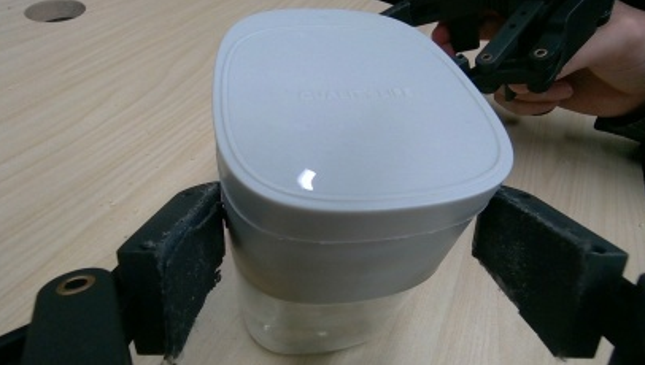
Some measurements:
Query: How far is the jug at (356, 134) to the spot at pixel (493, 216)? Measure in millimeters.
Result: 44 millimeters.
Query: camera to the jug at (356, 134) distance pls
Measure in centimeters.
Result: 7.5 centimeters.
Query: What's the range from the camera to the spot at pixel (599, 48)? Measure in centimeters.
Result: 17.8 centimeters.
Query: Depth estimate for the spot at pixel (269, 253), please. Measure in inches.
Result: 2.9 inches.
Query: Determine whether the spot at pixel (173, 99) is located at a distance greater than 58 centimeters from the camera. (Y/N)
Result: N.
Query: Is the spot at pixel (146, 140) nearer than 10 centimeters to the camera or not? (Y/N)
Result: N.
